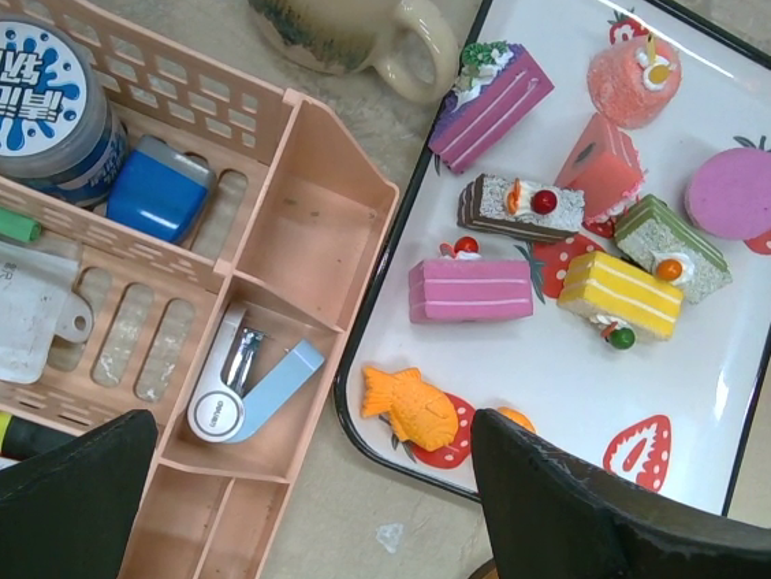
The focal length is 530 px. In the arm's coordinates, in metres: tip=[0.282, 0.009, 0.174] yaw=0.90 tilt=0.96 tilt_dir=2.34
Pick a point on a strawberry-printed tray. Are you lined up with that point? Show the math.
Strawberry-printed tray: pixel (654, 412)
Spot straight below the gripper: (280, 409)
Offset right in the image ≈ 0.246 m
Offset up in the image ≈ -0.006 m
Image right, in the arm's axes = (cos(yaw), sin(yaw)) = (cos(0.90), sin(0.90)) = (0.622, 0.783)
Image up, in the arm's axes = (-sin(yaw), cos(yaw)) = (-0.783, 0.622)
Move = offset right · image right + offset up · image up = 0.246 · (0.622, 0.783) + (-0.006) · (-0.783, 0.622) = (0.158, 0.189) m
Goal = tip + move = (0.282, 0.009) + (0.158, 0.189) = (0.440, 0.198) m
Length of the move = √(0.158² + 0.189²) = 0.246 m
Lined up (within 0.02 m)? 0.246 ≥ 0.02, so no
